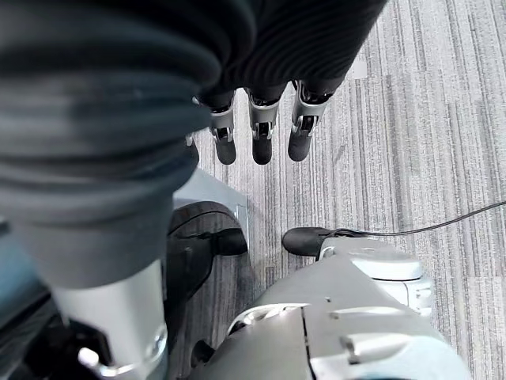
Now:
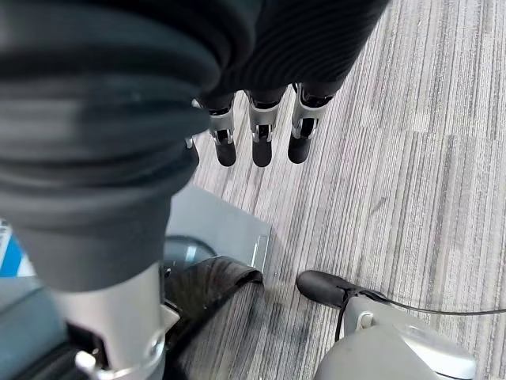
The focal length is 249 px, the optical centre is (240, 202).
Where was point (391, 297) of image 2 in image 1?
[368, 231]
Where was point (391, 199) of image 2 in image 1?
[349, 145]
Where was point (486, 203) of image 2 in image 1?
[431, 128]
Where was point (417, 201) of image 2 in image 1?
[372, 141]
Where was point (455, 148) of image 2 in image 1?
[393, 86]
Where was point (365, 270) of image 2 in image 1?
[341, 214]
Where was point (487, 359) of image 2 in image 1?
[462, 264]
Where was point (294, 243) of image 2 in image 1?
[272, 208]
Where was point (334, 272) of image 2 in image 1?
[314, 224]
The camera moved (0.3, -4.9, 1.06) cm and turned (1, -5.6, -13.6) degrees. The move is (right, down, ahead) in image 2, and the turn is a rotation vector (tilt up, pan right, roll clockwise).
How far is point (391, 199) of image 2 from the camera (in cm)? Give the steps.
Match in image 1: (349, 145)
Lens distortion: small
Without the rotation = (349, 145) rotated by (-1, 5.6, 13.6) degrees = (389, 178)
Disparity in y = 178 - 199 = -21 px
Pixels from centre = 178 - 202 = -24 px
Depth = (focal length × move down - pixels from centre × move ahead) / disparity = (249 × (-4.9) - (-24) × 1.06) / (-21) = (-1220.1 - (-25.44)) / (-21) = -1194.66 / (-21) = 56.9 cm
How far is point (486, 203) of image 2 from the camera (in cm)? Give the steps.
Match in image 1: (431, 128)
Lens distortion: small
Without the rotation = (431, 128) rotated by (-1, 5.6, 13.6) degrees = (485, 180)
Disparity in y = 180 - 203 = -23 px
Pixels from centre = 180 - 202 = -22 px
Depth = (focal length × move down - pixels from centre × move ahead) / disparity = (249 × (-4.9) - (-22) × 1.06) / (-23) = (-1220.1 - (-23.32)) / (-23) = -1196.78 / (-23) = 52.0 cm
